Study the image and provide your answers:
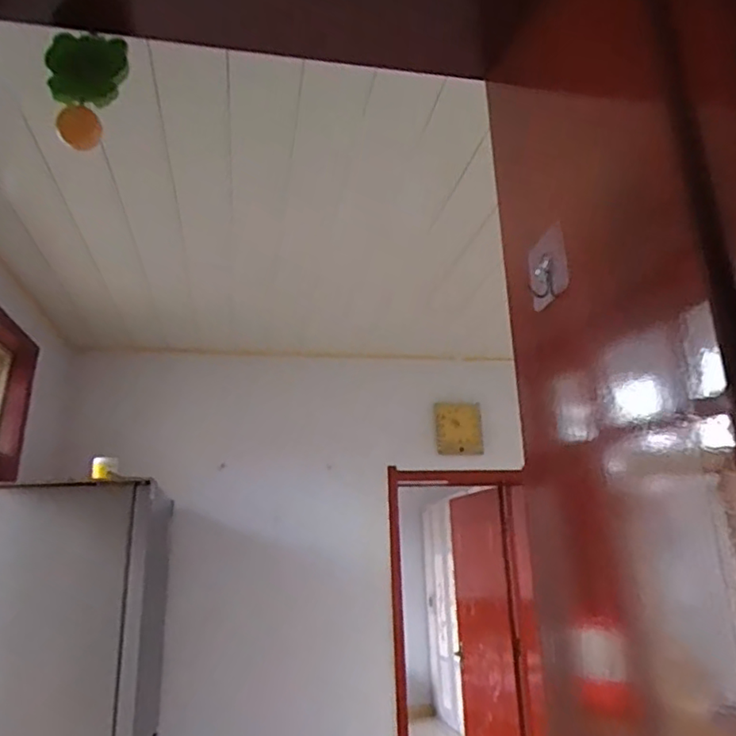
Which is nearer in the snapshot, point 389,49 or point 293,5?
point 293,5

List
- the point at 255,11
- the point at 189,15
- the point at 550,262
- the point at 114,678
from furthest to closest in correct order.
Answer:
the point at 114,678 → the point at 255,11 → the point at 189,15 → the point at 550,262

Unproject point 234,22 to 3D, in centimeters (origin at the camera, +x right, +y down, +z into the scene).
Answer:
(-17.5, -45.2, 78.4)

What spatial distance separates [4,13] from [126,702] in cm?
205.0

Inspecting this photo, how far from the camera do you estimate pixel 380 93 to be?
5.598 feet

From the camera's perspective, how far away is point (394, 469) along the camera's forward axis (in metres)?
2.917

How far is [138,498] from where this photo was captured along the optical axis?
208.5cm

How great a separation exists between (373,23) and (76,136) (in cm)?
62.4

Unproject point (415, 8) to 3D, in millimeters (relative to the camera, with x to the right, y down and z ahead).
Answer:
(77, -586, 977)

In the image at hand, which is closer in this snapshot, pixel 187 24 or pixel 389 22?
pixel 187 24

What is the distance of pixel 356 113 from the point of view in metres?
1.729

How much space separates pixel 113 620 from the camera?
1.966 m

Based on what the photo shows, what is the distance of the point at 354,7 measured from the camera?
36.85 inches

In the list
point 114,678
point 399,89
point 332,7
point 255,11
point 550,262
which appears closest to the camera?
point 550,262

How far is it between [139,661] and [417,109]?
199.5cm

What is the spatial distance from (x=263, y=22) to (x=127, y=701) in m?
2.025

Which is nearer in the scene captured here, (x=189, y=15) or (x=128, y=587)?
(x=189, y=15)

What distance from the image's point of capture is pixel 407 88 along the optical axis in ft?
5.661

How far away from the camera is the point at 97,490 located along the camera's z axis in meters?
2.077

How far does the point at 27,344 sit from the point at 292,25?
190.0 centimetres

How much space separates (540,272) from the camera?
1.520 feet

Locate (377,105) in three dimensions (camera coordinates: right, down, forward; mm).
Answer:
(29, -758, 1730)

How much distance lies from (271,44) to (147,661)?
6.591 ft
